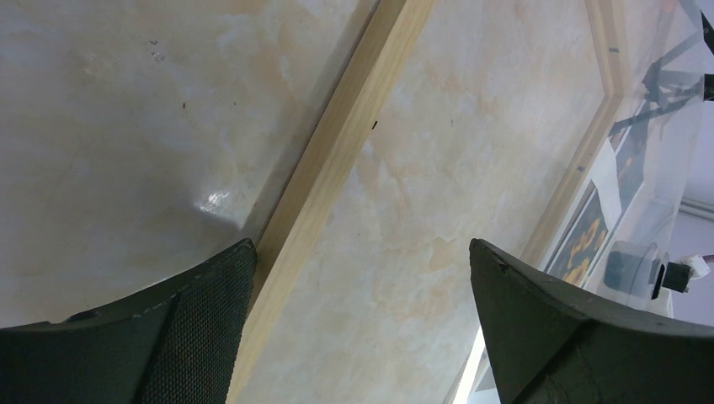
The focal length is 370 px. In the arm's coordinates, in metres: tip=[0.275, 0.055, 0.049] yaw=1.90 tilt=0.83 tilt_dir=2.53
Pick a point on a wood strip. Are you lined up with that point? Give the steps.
Wood strip: pixel (382, 50)
Going straight down, the gripper lands at: (321, 224)
Gap right in the picture ≈ 0.030 m
Gap up in the picture ≈ 0.074 m
Picture right, in the arm's axes = (cos(yaw), sin(yaw)) = (cos(1.90), sin(1.90)) = (-0.323, 0.946)
Picture up, in the arm's axes = (-sin(yaw), cos(yaw)) = (-0.946, -0.323)
Move = gap right × picture right + gap up × picture up = 0.030 × (-0.323, 0.946) + 0.074 × (-0.946, -0.323) = (-0.080, 0.004) m
New position = tip + move = (0.275, 0.055) + (-0.080, 0.004) = (0.195, 0.059) m
Length of the move = √((-0.080)² + 0.004²) = 0.080 m
Lined up (within 0.02 m)? 0.080 ≥ 0.02, so no
